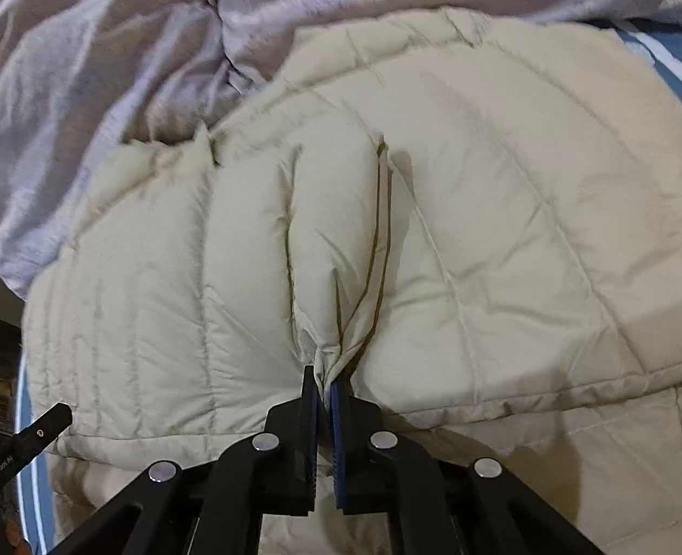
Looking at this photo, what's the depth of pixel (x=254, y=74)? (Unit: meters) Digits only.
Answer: 0.267
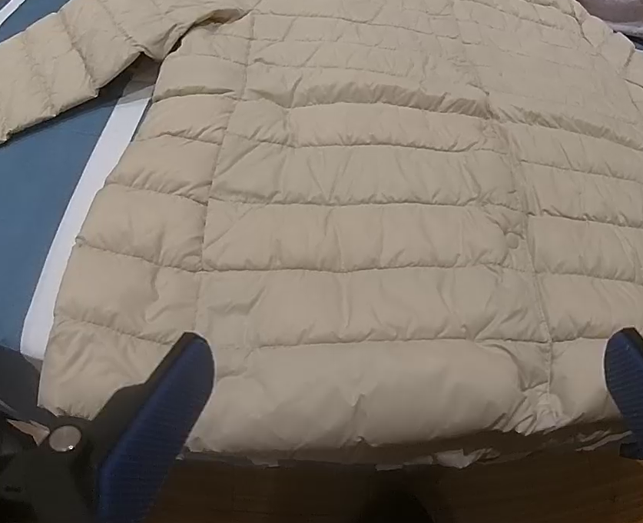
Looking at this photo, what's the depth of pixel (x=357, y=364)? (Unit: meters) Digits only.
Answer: 0.236
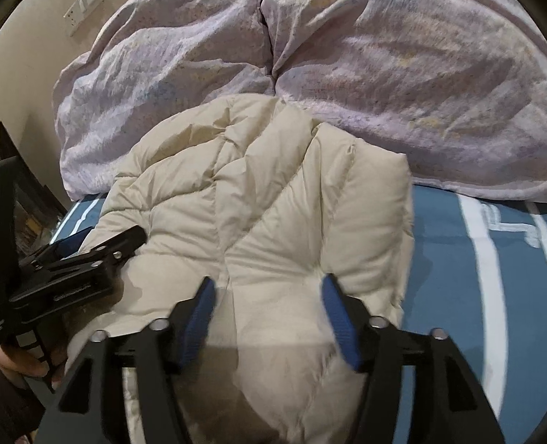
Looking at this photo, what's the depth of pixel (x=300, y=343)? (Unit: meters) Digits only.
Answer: 0.092
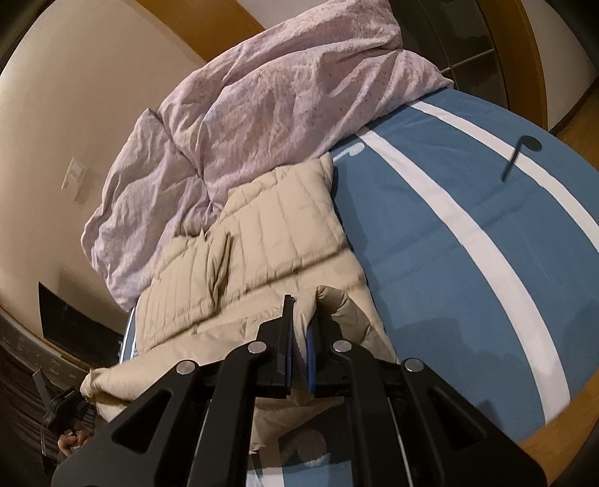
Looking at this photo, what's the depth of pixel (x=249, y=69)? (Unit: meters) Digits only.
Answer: 0.352
